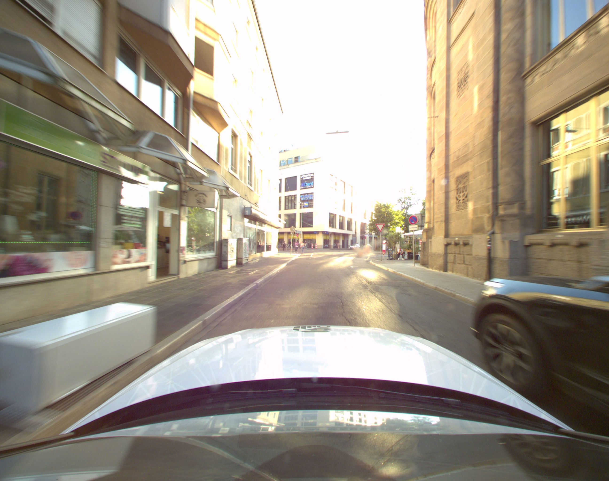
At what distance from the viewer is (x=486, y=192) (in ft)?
28.0

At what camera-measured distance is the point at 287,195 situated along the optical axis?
55661 millimetres

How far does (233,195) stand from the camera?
35.3 ft

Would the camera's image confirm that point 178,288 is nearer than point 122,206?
No

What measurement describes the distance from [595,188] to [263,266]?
1241 cm

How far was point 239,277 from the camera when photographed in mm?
8743

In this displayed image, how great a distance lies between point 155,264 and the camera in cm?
697

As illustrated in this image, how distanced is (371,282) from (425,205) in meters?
9.82

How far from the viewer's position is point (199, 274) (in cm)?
909

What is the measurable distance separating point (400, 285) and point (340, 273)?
3.27 metres

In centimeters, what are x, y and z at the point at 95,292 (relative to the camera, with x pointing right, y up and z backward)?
(-468, -115, -500)

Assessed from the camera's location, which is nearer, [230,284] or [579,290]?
[579,290]

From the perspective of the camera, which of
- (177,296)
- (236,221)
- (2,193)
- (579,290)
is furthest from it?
(236,221)

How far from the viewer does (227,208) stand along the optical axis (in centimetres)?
1215

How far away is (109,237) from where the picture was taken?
5.35 meters

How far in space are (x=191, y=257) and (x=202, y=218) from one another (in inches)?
114

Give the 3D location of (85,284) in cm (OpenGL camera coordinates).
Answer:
(-470, -93, -479)

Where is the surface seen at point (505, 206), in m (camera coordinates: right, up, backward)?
(6.84, 1.11, -7.90)

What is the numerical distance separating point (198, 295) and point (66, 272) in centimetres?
249

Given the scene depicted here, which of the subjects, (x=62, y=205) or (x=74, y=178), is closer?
(x=74, y=178)

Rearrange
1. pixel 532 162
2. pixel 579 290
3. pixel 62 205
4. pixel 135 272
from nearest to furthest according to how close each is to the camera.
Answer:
pixel 579 290
pixel 135 272
pixel 62 205
pixel 532 162

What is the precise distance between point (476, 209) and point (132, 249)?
39.0ft

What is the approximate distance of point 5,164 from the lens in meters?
3.58
